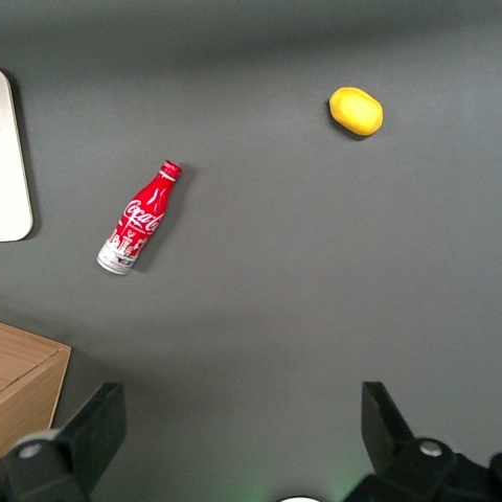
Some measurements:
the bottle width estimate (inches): 2
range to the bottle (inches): 23
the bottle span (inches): 8
